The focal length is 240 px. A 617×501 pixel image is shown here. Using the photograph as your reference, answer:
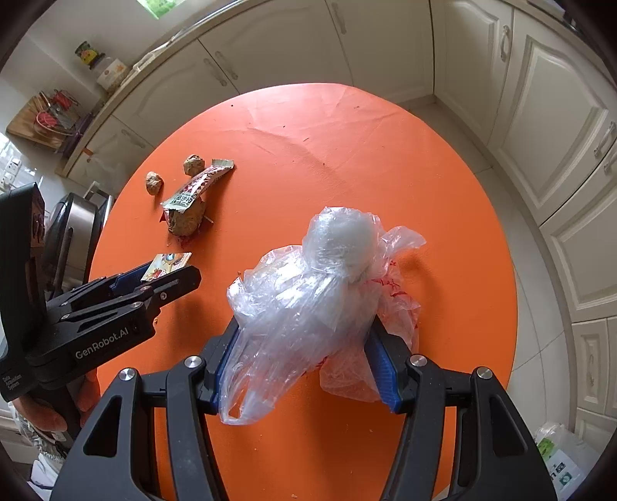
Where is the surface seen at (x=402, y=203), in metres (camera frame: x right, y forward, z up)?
(0.070, 0.156, 0.036)

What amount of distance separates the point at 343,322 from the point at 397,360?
27mm

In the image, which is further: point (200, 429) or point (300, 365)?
point (300, 365)

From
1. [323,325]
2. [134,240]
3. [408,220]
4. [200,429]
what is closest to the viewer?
[200,429]

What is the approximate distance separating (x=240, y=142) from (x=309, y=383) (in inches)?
9.68

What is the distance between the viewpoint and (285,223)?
18.4cm

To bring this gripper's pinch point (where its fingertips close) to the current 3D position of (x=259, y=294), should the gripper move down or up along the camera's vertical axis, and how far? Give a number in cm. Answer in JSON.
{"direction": "up", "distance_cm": 1.9}

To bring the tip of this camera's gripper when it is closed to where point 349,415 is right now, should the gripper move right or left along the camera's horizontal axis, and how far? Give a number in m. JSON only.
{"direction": "right", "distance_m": 0.029}

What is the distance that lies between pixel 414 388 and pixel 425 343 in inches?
2.72

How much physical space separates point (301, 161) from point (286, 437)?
22.3 cm

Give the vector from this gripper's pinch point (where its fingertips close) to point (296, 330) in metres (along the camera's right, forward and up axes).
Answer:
(-0.004, -0.043, 0.007)

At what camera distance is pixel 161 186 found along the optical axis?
27.5 centimetres

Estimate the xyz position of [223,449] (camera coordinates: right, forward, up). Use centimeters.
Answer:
(-6.8, 14.1, -16.7)

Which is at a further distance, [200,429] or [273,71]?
[273,71]

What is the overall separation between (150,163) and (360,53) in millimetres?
890

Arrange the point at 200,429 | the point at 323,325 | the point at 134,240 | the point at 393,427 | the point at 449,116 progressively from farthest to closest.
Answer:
1. the point at 449,116
2. the point at 134,240
3. the point at 393,427
4. the point at 323,325
5. the point at 200,429

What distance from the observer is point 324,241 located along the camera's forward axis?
97mm

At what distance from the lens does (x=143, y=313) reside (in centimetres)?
12.3

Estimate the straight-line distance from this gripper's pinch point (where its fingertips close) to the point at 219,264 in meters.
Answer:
0.103

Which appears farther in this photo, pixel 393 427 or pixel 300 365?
pixel 393 427

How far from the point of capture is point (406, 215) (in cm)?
15.2

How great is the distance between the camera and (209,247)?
0.206 m

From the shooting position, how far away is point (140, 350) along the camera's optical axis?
0.204 meters

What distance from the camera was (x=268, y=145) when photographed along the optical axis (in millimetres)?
220

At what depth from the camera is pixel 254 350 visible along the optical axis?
0.087 metres

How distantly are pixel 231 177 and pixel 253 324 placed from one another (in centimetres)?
17.8

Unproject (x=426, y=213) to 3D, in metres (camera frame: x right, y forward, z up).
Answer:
(0.085, 0.147, 0.028)
